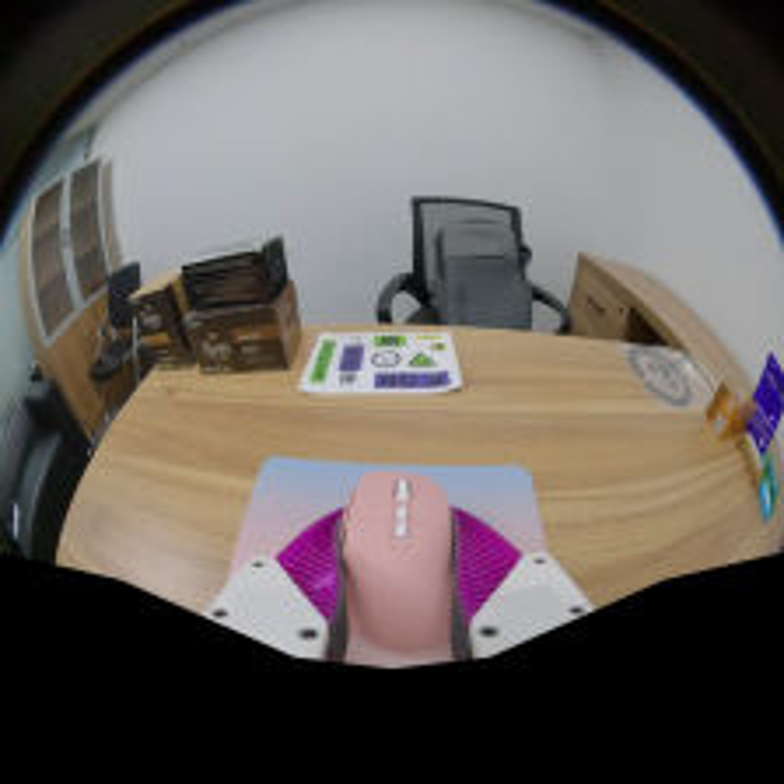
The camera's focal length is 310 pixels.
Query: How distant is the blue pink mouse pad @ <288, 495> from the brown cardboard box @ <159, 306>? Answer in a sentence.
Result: distance from the brown cardboard box @ <159, 306> to the blue pink mouse pad @ <288, 495> is roughly 35.4 cm
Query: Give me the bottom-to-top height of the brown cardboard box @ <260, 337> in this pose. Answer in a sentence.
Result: The brown cardboard box @ <260, 337> rises 9.1 cm from the table.
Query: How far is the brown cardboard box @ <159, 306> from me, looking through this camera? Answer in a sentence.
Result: From the lens, the brown cardboard box @ <159, 306> is about 34.8 cm away.
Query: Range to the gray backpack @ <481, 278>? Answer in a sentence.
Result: The gray backpack @ <481, 278> has a depth from the camera of 92.4 cm.
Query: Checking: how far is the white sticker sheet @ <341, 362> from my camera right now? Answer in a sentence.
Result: The camera is separated from the white sticker sheet @ <341, 362> by 41.4 cm.
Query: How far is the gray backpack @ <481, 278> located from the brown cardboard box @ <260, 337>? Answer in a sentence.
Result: From the gray backpack @ <481, 278> to the brown cardboard box @ <260, 337> it is 77.8 cm.
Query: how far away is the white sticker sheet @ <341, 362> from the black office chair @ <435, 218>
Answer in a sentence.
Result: Going straight from the black office chair @ <435, 218> to the white sticker sheet @ <341, 362> covers 85.9 cm.
